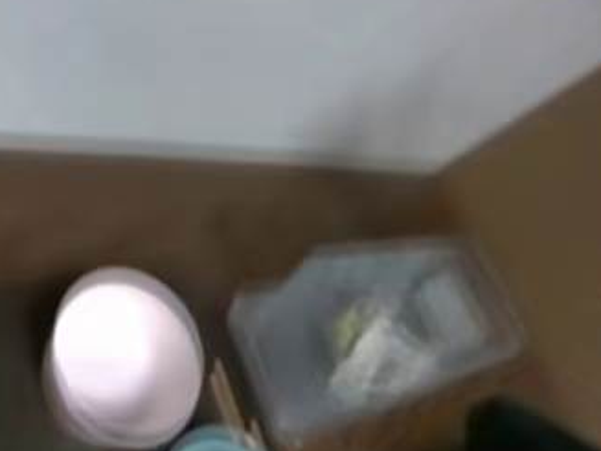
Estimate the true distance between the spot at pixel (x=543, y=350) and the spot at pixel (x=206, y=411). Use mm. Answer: 642 millimetres
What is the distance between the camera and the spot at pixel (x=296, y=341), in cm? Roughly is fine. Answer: 61 centimetres
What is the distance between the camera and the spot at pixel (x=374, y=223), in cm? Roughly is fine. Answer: 84 centimetres
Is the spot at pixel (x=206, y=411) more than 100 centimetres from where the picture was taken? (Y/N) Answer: N
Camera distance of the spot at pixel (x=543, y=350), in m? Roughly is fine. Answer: 0.97 metres
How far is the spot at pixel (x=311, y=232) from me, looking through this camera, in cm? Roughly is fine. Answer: 73 centimetres
